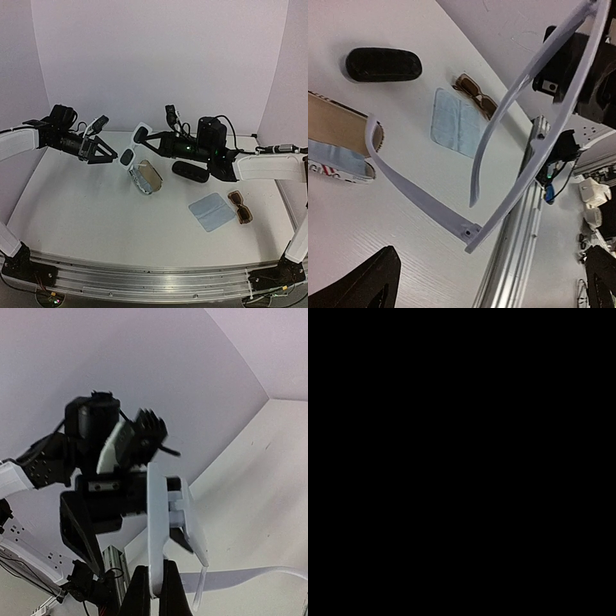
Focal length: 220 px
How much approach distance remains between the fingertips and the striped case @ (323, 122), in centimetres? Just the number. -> 16.0
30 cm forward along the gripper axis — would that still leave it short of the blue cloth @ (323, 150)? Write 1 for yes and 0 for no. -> 0
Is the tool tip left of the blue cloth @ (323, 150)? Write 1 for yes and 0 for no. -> 0
